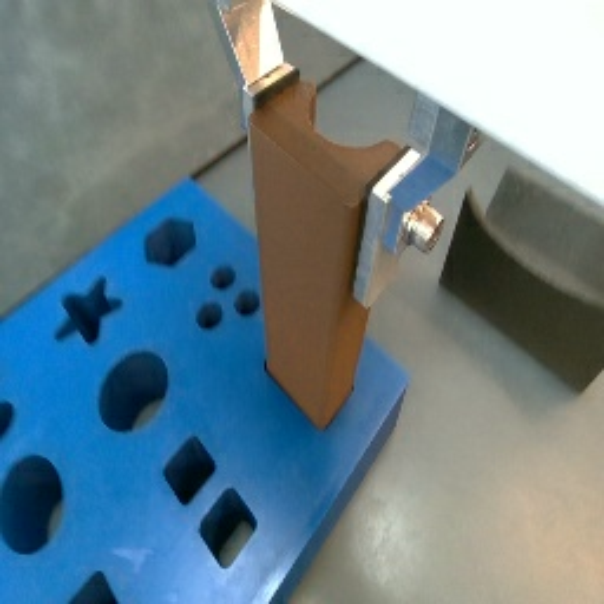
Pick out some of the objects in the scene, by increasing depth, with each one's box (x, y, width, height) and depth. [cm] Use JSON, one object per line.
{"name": "blue board with holes", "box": [0, 182, 406, 422], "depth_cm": 20.7}
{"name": "dark curved block", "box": [441, 191, 163, 198], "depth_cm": 25.5}

